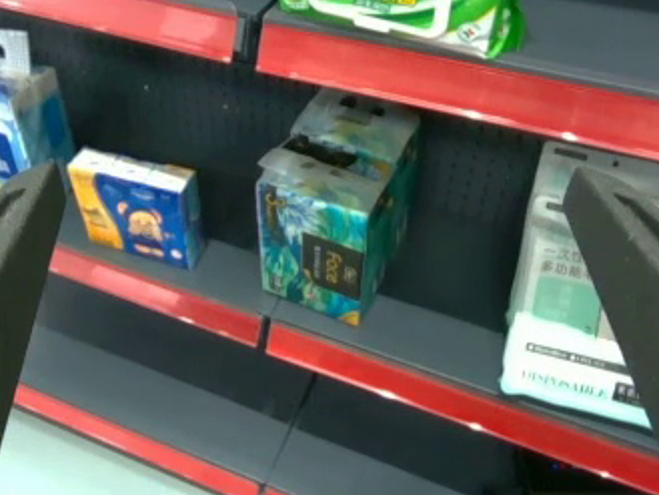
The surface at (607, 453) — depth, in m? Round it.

Approx. 0.72m.

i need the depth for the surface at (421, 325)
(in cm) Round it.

Approx. 80cm.

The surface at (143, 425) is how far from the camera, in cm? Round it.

Approx. 102cm.

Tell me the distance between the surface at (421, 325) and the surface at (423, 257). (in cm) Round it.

Approx. 10cm.

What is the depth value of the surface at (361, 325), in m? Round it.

Approx. 0.79m.

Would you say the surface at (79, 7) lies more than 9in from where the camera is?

Yes.

